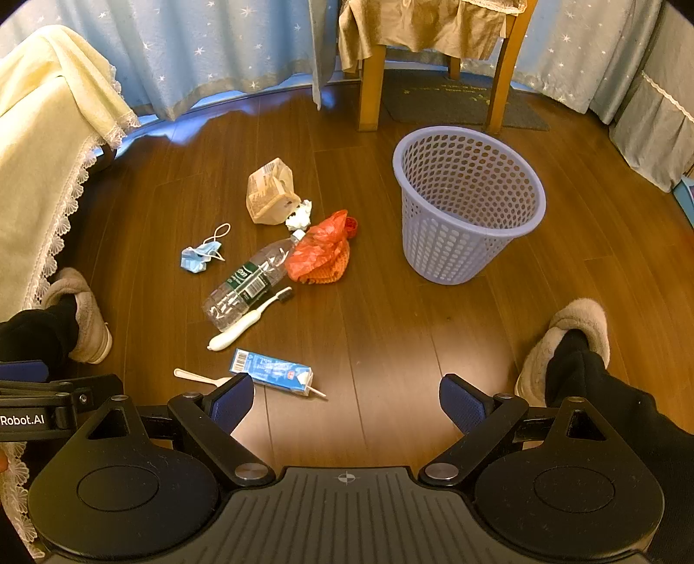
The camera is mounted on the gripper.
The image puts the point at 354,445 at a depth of 0.474 m.
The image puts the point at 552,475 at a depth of 0.050 m.
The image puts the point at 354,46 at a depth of 0.513 m.
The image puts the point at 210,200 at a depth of 0.696 m.
